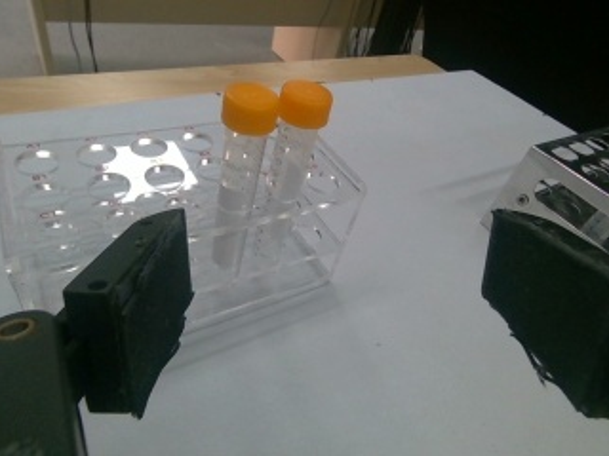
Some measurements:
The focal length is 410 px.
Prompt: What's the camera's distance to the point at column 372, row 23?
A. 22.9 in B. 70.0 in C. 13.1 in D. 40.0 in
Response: B

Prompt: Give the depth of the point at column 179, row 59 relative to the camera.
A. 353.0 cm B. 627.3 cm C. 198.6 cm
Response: C

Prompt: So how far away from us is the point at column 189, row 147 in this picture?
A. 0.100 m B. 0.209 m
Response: B

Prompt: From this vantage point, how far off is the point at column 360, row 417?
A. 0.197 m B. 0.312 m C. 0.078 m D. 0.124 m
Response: A

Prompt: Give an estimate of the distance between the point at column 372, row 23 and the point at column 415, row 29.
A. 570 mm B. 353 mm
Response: B

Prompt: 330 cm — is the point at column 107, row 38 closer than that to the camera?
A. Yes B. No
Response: A

